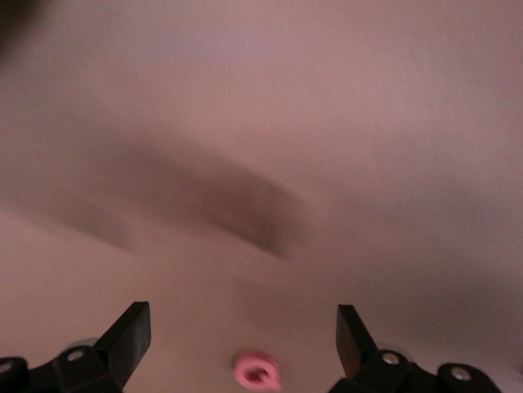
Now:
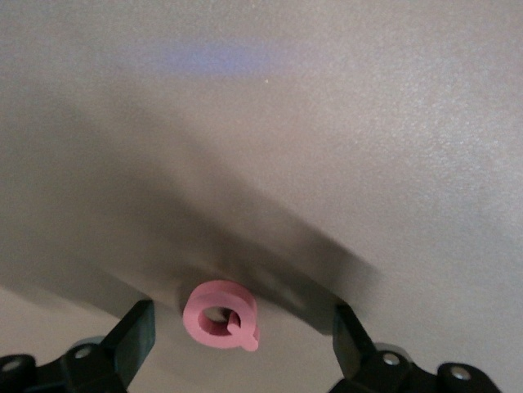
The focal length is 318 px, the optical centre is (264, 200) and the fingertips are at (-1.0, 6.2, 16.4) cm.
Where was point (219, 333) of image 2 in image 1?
[256, 380]
